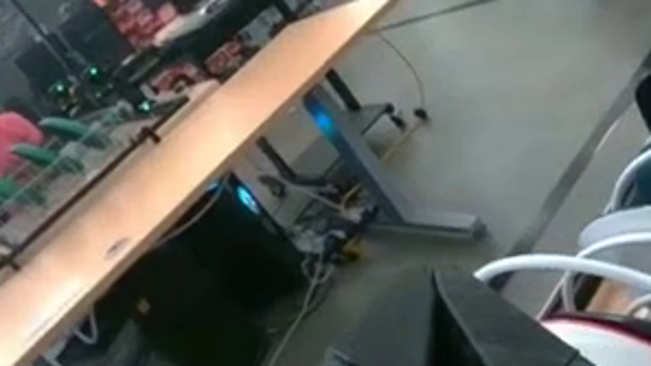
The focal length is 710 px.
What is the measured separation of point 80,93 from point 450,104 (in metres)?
1.607

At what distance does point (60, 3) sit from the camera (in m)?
3.200

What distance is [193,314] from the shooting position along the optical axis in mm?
2415

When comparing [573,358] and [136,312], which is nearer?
[573,358]

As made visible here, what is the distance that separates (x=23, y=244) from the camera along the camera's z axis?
2369mm

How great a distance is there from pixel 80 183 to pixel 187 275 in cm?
47.8

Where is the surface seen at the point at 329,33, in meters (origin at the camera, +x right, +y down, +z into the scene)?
(0.017, -0.464, 2.204)

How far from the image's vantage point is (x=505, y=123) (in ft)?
9.238

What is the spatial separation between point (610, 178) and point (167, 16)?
188.3 centimetres

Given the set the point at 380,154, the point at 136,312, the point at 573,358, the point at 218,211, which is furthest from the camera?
the point at 380,154

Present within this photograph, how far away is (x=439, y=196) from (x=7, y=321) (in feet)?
5.020

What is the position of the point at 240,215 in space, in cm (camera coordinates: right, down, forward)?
(-31.3, 12.1, 267.5)

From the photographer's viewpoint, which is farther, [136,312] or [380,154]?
[380,154]

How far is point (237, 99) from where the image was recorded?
2278 millimetres

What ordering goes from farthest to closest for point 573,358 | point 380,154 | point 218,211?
point 380,154 → point 218,211 → point 573,358

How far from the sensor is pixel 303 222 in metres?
3.139

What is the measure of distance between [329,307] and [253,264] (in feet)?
1.170

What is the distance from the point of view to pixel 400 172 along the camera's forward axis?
10.018 feet

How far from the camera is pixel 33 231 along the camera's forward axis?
7.836 feet

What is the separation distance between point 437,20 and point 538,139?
6.342 feet

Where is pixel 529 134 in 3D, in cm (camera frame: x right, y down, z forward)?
(77.0, -18.2, 263.4)

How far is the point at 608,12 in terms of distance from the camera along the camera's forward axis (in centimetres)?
299.9
